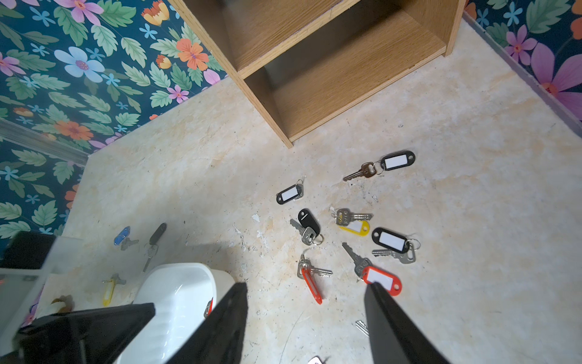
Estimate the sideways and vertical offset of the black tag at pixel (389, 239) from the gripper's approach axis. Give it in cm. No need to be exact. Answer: It's 12 centimetres to the right and 10 centimetres down in the gripper's frame.
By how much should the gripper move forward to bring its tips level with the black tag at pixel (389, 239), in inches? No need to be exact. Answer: Approximately 6 inches.
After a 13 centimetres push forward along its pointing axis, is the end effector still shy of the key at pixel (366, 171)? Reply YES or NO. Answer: YES.
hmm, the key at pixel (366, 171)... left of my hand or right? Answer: Hmm, right.
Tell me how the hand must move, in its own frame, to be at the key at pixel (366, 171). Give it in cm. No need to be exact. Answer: In the end effector's own frame, reaching the key at pixel (366, 171) takes a move of 10 centimetres to the right, 5 centimetres down and 23 centimetres forward.
